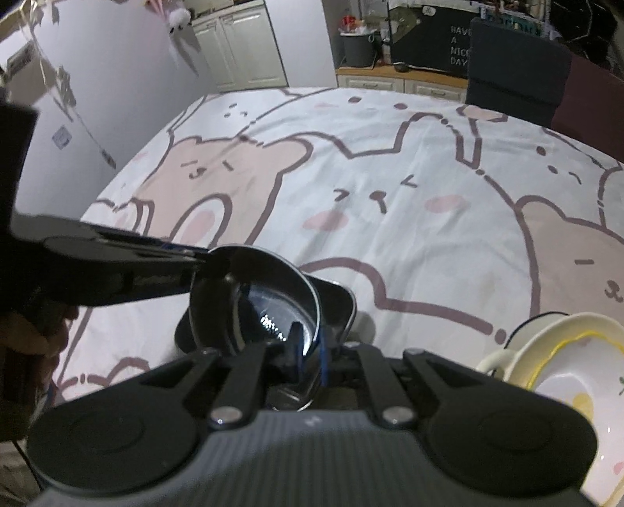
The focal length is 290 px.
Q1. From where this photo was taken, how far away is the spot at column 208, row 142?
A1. The spot at column 208, row 142 sits about 49.1cm away.

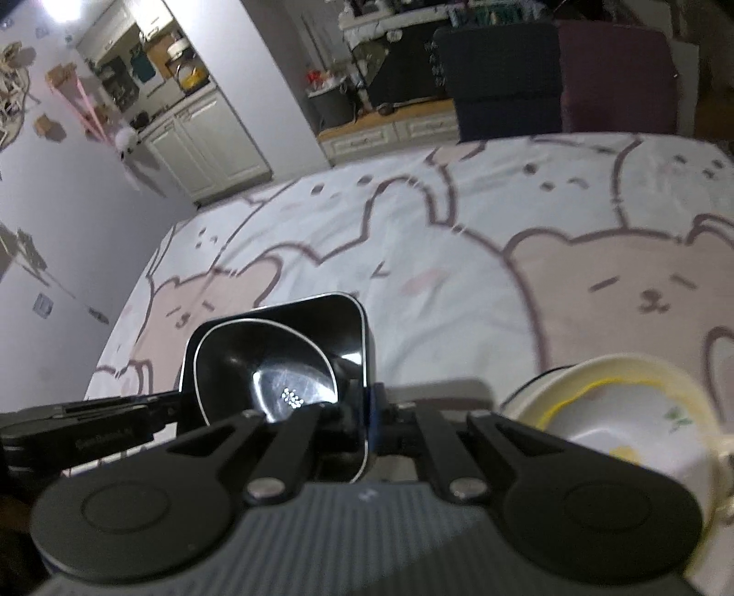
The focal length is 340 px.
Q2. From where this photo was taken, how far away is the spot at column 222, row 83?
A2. The spot at column 222, row 83 sits about 167.4cm away.

